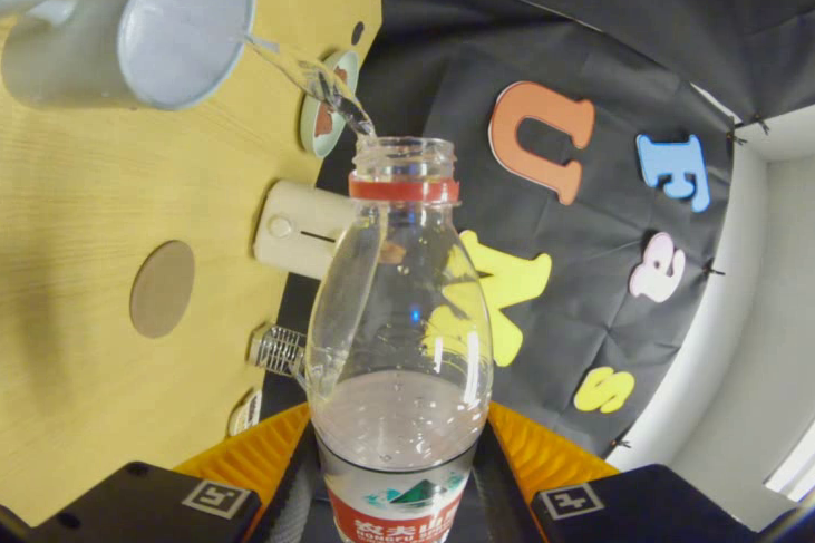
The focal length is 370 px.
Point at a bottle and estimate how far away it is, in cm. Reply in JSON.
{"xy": [399, 330], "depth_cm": 9.2}
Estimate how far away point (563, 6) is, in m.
0.669
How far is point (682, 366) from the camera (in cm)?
120.0
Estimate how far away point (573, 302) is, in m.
0.974
